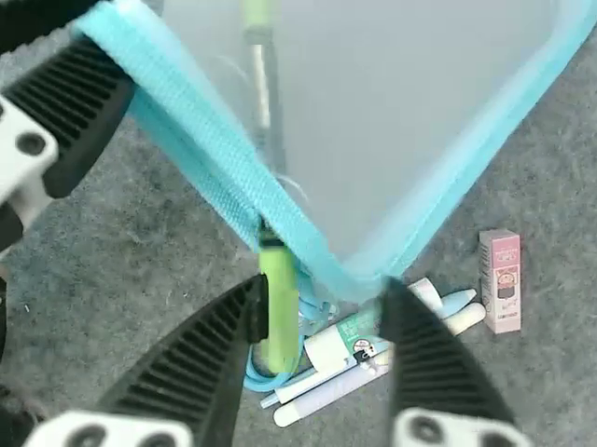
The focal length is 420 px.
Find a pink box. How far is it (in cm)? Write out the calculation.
Pixel: (499, 280)
Endpoints: (499, 229), (503, 332)
Size in the image = √((503 − 499)² + (332 − 229)²) = 103 px
Actual size ≈ 6.2 cm
Distance from the camera = focal length × actual size ÷ size in the image = 420 × 6.2 ÷ 103 = 25.3 cm
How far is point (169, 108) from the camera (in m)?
0.13
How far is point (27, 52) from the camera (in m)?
0.21
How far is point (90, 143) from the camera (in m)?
0.12
